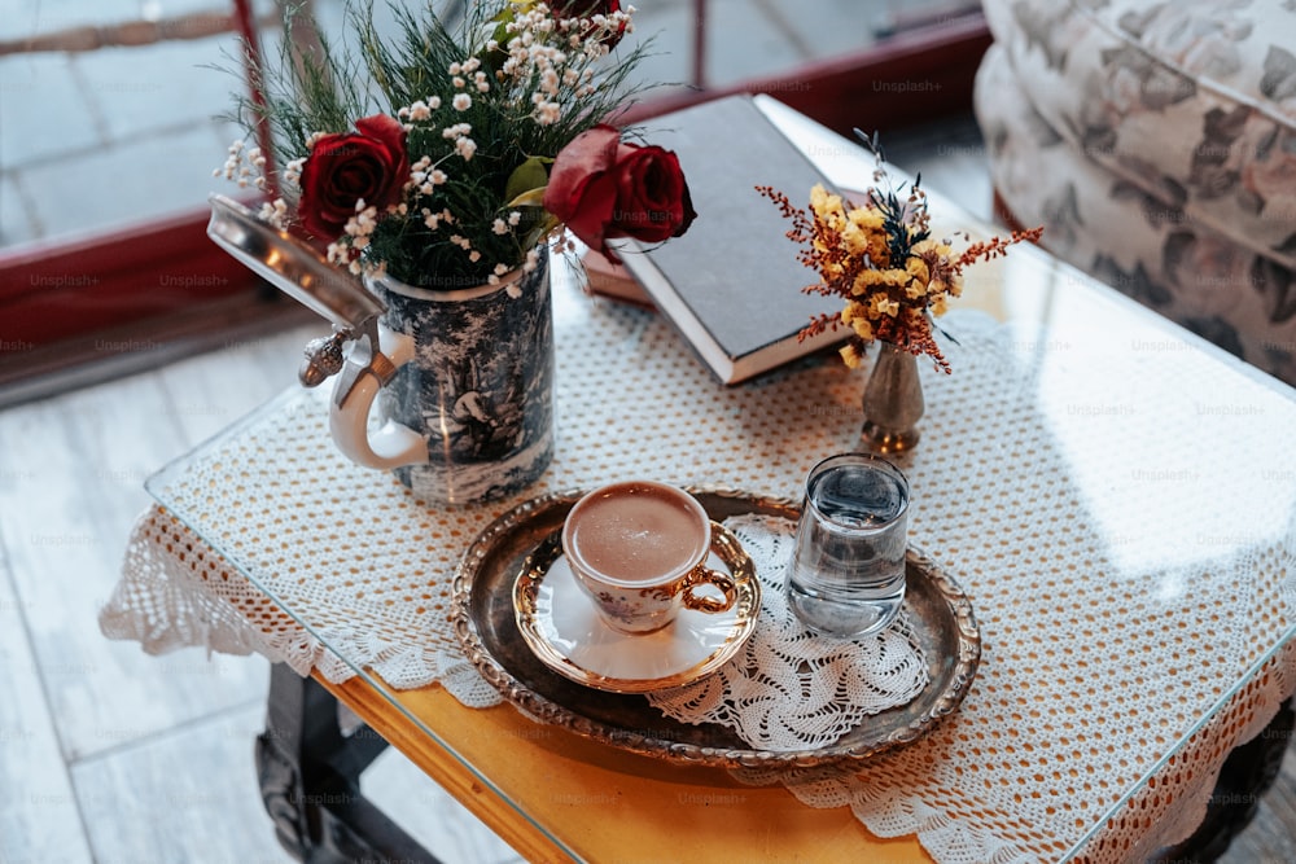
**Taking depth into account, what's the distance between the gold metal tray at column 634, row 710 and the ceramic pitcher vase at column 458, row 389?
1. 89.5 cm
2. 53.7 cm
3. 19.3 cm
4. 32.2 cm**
3

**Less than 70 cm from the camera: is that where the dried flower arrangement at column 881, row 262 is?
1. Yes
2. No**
2

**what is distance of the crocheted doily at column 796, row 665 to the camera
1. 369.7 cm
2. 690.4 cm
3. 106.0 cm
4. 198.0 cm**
3

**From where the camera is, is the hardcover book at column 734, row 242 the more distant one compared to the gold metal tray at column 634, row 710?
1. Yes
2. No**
1

